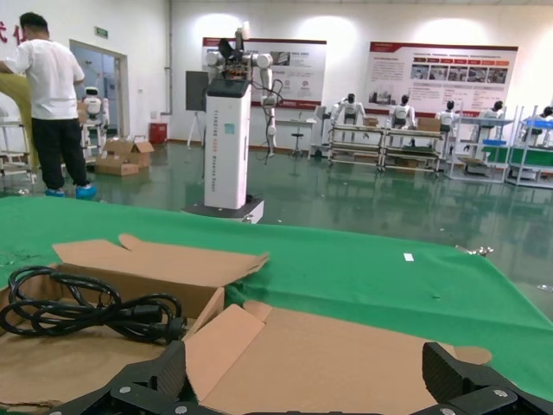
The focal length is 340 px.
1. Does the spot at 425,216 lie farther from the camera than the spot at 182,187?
No
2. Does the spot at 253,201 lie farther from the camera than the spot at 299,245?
Yes
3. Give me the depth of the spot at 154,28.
20.9 ft
